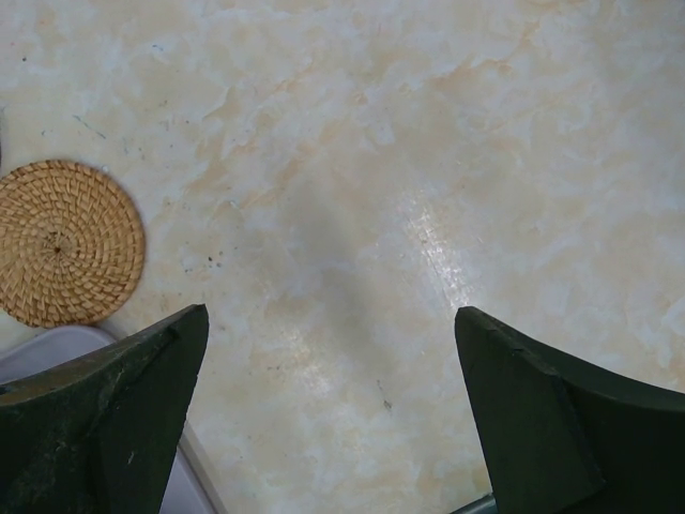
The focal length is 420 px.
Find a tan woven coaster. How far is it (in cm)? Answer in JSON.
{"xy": [72, 238], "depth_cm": 26.1}
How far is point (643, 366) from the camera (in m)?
0.270
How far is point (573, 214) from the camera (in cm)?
26.5
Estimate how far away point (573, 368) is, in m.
0.090
